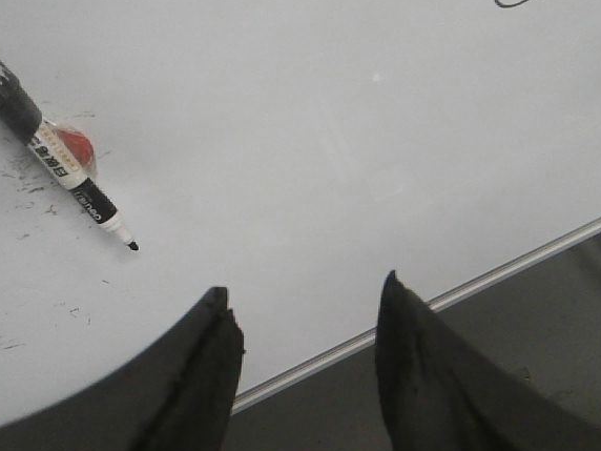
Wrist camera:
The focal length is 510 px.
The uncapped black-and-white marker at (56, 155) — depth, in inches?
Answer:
11.4 in.
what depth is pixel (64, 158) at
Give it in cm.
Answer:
29.4 cm.
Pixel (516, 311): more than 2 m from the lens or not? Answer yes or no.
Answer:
No.
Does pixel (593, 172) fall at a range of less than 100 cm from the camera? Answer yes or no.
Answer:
Yes.
